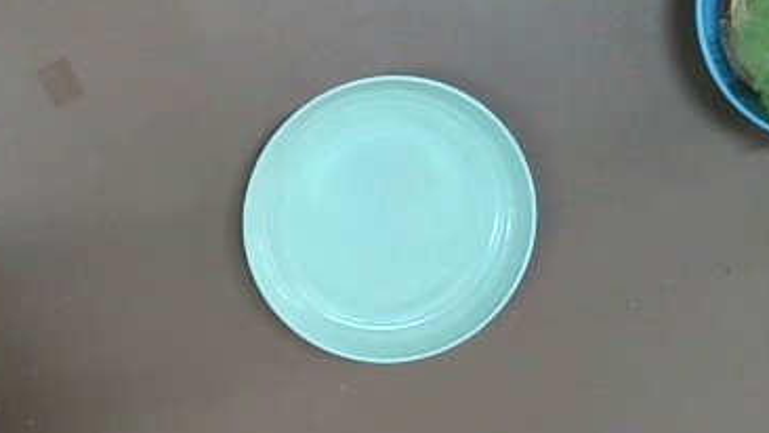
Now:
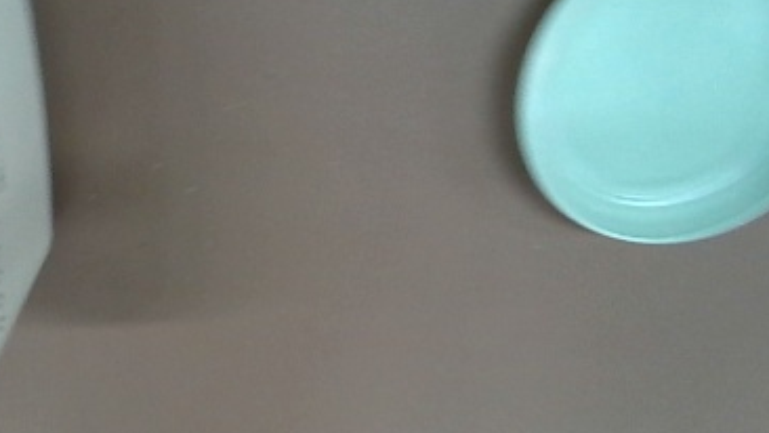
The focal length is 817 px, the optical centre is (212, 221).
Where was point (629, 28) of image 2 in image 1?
[324, 189]
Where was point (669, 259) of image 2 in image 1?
[464, 364]
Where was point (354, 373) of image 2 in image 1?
out of view
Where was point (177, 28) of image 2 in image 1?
out of view
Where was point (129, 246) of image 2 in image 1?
out of view
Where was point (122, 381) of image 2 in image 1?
out of view
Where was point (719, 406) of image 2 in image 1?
out of view
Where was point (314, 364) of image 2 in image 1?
out of view
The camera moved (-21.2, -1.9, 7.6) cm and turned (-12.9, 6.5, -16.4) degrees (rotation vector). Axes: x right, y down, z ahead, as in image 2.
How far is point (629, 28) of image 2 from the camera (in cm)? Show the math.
Same point in image 1: (324, 189)
Lens distortion: small
With the camera's turn undone = (324, 189) rotated by (12.9, -6.5, 16.4) degrees = (265, 24)
Disparity in x = 265 - 629 = -364 px
Pixels from centre = 265 - 212 = 53 px
Depth = (focal length · move right - pixels from centre · move ahead) / disparity = (817 · (-21.2) - 53 · 7.6) / (-364) = (-17320.4 - 402.8) / (-364) = -17723.2 / (-364) = 48.7 cm
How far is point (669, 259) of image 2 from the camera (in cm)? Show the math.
Same point in image 1: (464, 364)
Lens distortion: small
With the camera's turn undone = (464, 364) rotated by (12.9, -6.5, 16.4) degrees = (340, 229)
Disparity in x = 340 - 669 = -329 px
Pixels from centre = 340 - 212 = 128 px
Depth = (focal length · move right - pixels from centre · move ahead) / disparity = (817 · (-21.2) - 128 · 7.6) / (-329) = (-17320.4 - 972.8) / (-329) = -18293.2 / (-329) = 55.6 cm
